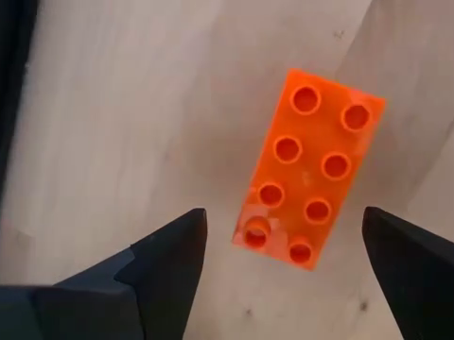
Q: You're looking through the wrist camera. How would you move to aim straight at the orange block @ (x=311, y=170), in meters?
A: right: 0.006, then up: 0.024
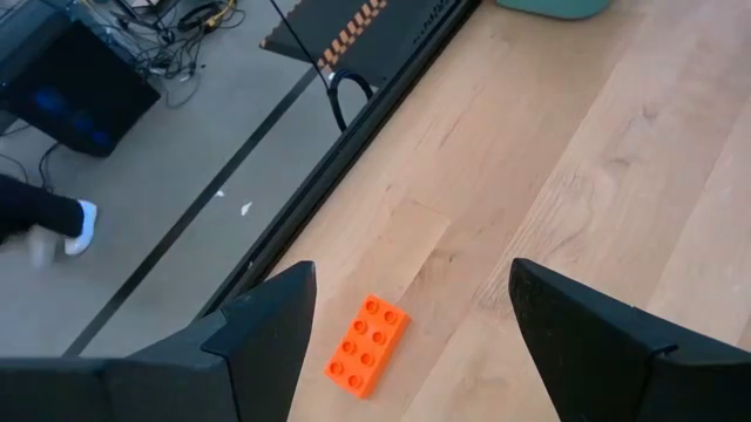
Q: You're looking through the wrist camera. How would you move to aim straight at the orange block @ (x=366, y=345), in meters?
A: left: 0.019, then down: 0.118
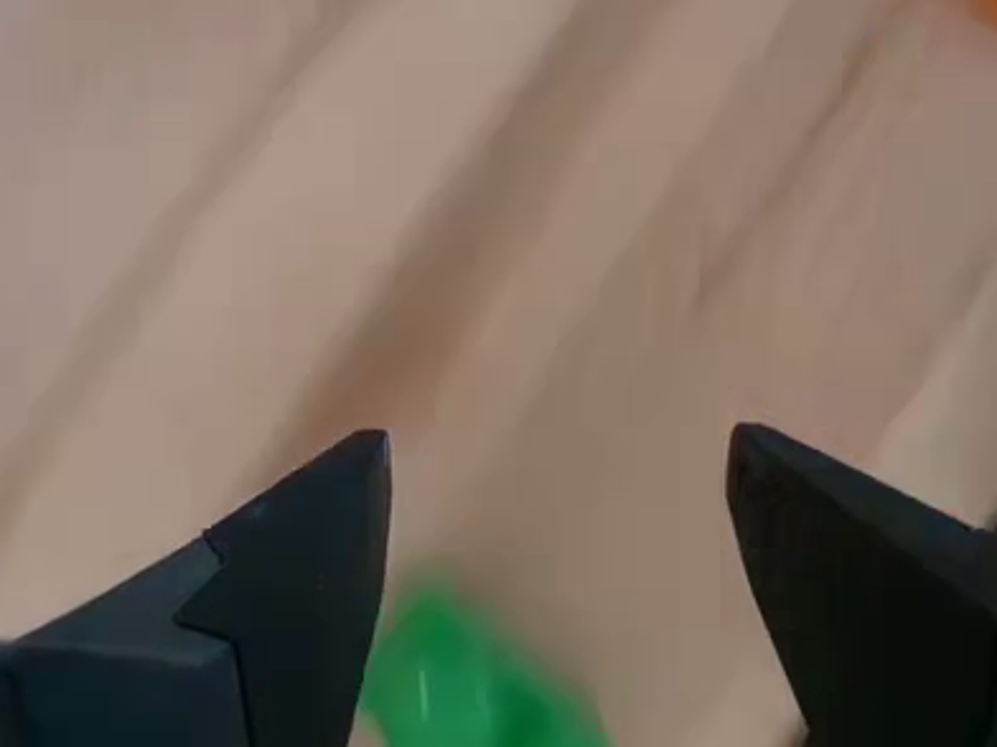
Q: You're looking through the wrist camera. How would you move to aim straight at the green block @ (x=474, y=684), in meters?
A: left: 0.012, then down: 0.082
